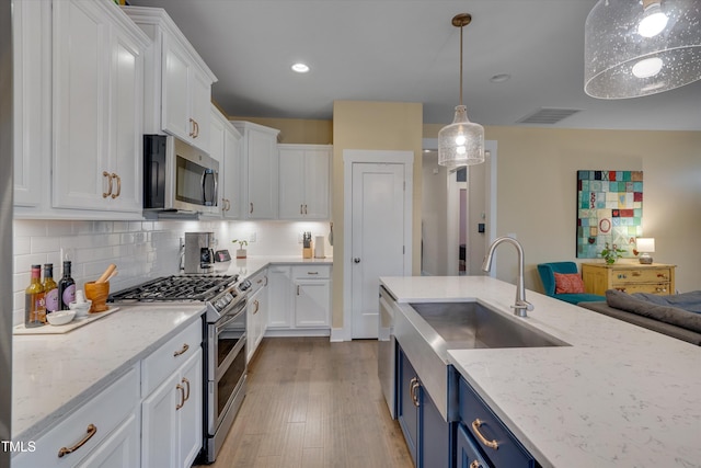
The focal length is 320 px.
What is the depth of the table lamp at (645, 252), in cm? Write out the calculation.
Edges: (645, 237), (645, 264)
Physical size ≈ 37.7 cm
Apparent size = 264 - 237 = 27 px
Depth = focal length · physical size / apparent size = 320 · 37.7 / 27 = 446.8 cm
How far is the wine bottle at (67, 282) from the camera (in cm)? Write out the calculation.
Edges: (66, 260), (67, 310)
Physical size ≈ 22.3 cm
Apparent size = √((67 - 66)² + (310 - 260)²) = 50 px
Depth = focal length · physical size / apparent size = 320 · 22.3 / 50 = 142.7 cm
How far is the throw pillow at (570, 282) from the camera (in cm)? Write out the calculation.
Edges: (555, 283), (583, 283)
Physical size ≈ 36.5 cm
Apparent size = 583 - 555 = 28 px
Depth = focal length · physical size / apparent size = 320 · 36.5 / 28 = 417.1 cm
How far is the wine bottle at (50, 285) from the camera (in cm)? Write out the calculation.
Edges: (47, 263), (53, 311)
Physical size ≈ 20.9 cm
Apparent size = √((53 - 47)² + (311 - 263)²) = 48 px
Depth = focal length · physical size / apparent size = 320 · 20.9 / 48 = 139.3 cm
